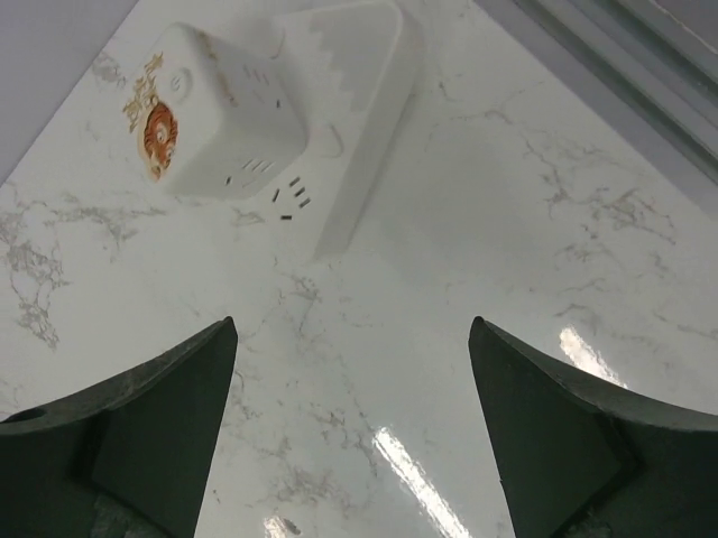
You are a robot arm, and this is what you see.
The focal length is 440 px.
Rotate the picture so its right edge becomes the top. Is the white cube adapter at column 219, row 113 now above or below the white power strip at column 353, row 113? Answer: Below
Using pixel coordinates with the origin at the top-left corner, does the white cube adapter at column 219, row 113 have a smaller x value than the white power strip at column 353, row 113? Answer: Yes
